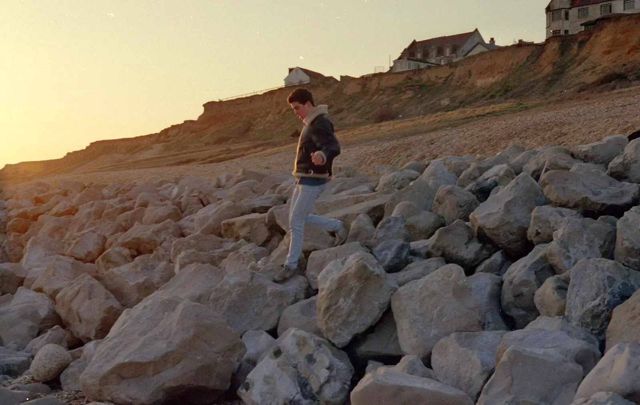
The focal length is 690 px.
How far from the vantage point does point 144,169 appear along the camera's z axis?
24.0 m

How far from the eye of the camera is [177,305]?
4109 mm

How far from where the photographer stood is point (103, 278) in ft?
20.9

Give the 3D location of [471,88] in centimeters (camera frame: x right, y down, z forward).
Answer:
(715, -538, 3266)

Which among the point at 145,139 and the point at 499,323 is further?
the point at 145,139

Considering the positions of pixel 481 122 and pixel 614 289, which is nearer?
pixel 614 289

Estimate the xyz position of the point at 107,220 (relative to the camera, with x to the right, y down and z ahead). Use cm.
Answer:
(-282, 24, 922)

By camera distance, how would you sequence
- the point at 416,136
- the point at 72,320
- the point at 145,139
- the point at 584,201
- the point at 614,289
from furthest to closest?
the point at 145,139 > the point at 416,136 > the point at 72,320 > the point at 584,201 > the point at 614,289

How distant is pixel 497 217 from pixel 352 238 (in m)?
1.20

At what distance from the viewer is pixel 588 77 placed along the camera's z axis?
25.8 metres

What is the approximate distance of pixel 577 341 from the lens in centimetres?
329

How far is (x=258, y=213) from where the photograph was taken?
727 centimetres

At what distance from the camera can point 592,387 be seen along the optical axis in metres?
2.82

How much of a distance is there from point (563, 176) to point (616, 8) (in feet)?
148

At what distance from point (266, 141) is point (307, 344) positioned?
2766cm

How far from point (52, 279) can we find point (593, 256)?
493 centimetres

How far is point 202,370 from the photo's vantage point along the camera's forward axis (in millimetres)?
3811

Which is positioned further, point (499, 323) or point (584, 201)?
point (584, 201)

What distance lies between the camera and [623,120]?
33.7ft

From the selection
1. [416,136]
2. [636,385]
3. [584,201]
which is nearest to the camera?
[636,385]

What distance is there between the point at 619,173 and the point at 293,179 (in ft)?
13.8

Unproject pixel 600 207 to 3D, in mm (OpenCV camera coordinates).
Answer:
(1920, 32, 4754)

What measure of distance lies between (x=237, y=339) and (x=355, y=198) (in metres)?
2.77
